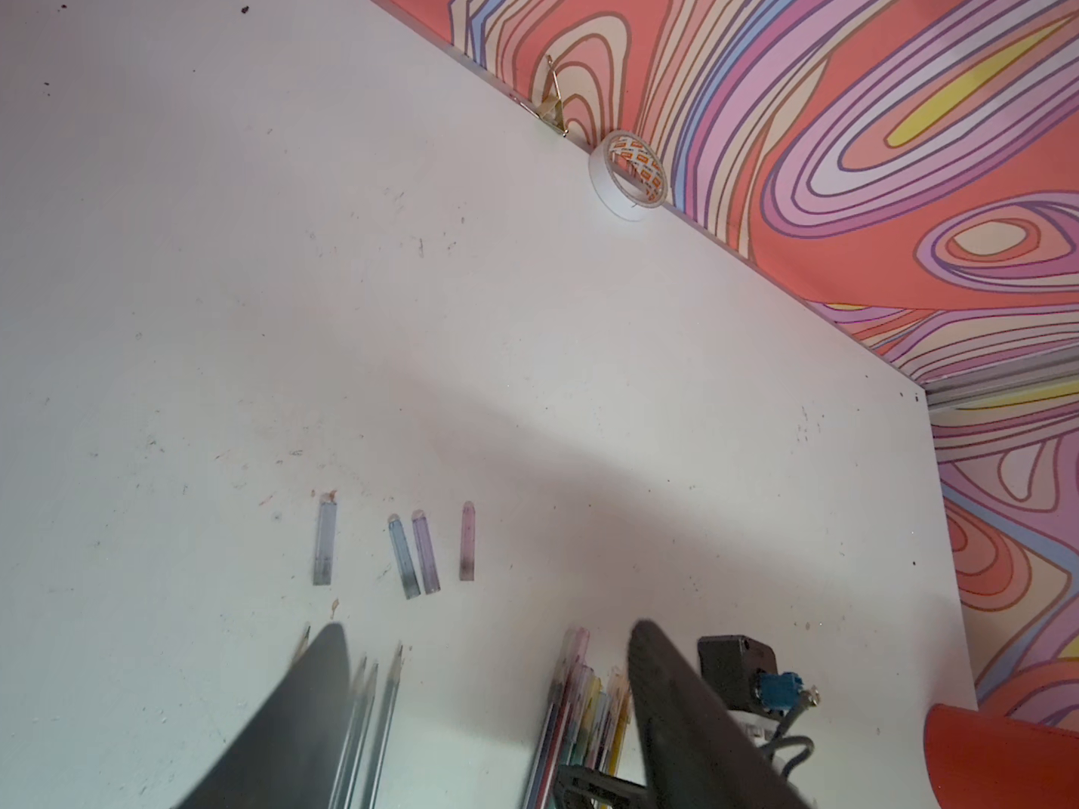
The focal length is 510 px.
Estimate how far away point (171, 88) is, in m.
0.36
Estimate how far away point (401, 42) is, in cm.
47.5
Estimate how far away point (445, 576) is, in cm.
34.9
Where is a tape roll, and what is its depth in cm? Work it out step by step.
Position in the image: (629, 176)
Opposite edges: (601, 139), (650, 208)
Size in pixels = √((650 − 601)² + (208 − 139)²) = 85 px
True size ≈ 8.8 cm
Depth = focal length × true size / size in pixels = 510 × 8.8 / 85 = 52.8 cm
